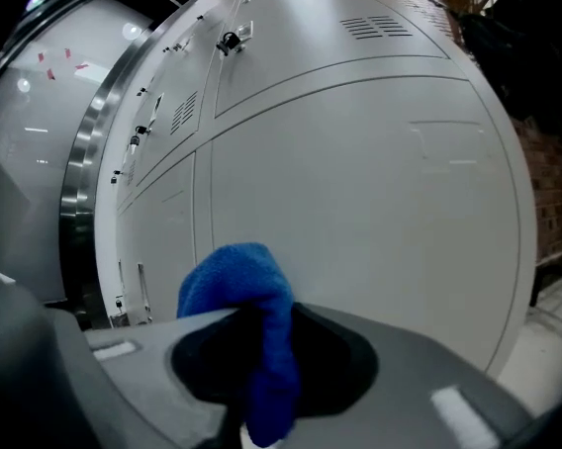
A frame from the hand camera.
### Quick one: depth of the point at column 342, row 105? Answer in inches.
~4in

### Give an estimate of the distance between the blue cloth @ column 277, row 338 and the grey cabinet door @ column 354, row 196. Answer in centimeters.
~11cm

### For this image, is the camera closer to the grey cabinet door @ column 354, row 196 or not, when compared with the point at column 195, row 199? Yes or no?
Yes

